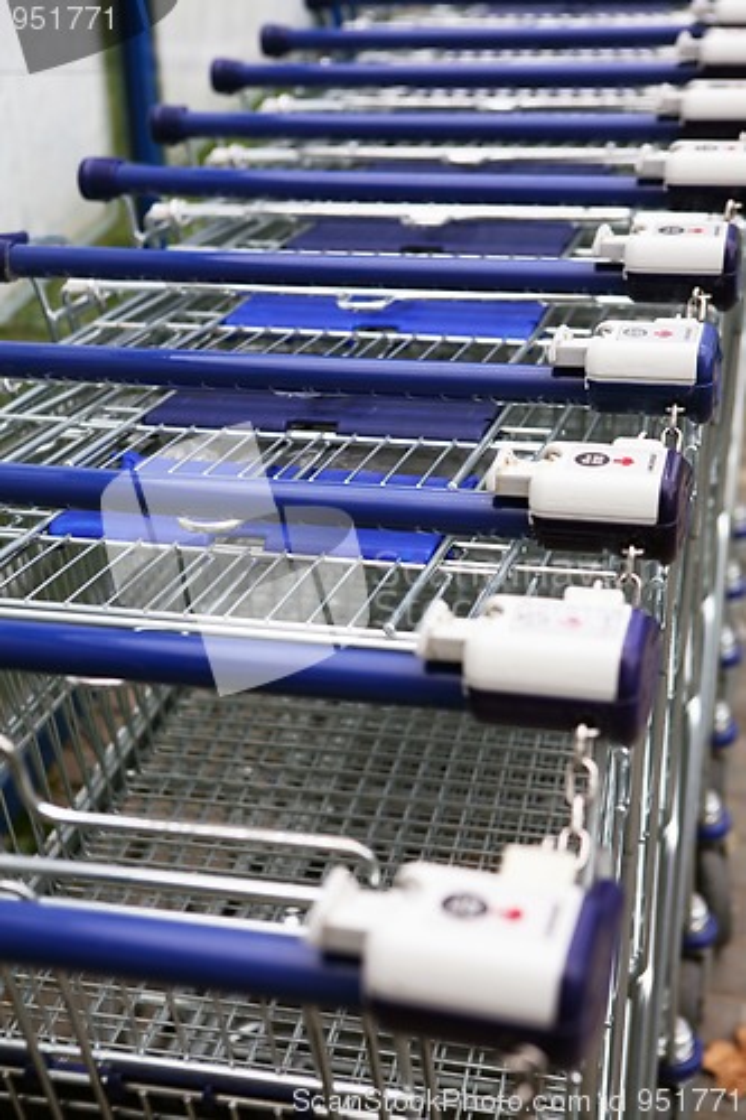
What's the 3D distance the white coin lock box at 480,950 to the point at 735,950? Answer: About 105.3 cm, straight-line.
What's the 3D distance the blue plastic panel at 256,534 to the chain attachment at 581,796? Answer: About 32.1 cm, straight-line.
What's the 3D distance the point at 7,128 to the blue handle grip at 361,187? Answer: About 26.8 cm, straight-line.
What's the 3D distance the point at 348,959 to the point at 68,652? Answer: About 24.1 cm, straight-line.
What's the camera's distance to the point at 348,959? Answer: 91.8 cm, roughly.
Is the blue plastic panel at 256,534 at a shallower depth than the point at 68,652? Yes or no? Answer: No.
